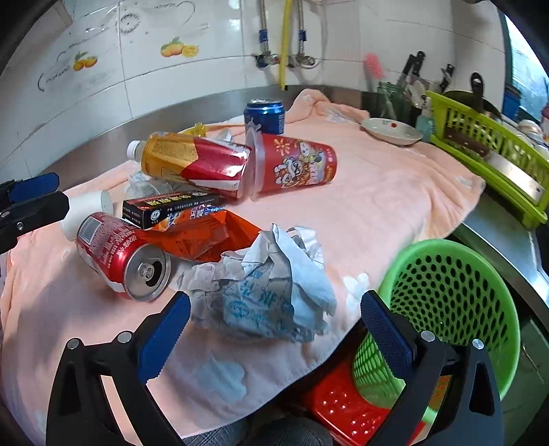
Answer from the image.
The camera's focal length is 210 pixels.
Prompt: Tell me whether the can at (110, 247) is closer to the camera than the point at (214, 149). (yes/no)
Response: Yes

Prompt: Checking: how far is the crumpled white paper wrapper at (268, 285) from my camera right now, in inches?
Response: 4.6 inches

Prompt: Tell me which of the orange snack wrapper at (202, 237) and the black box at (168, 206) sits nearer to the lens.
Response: The orange snack wrapper

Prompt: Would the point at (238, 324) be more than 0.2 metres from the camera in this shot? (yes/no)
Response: No

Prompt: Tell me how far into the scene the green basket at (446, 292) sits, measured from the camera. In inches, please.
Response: 10.8 inches

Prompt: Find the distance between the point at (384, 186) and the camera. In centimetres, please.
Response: 28.7 centimetres

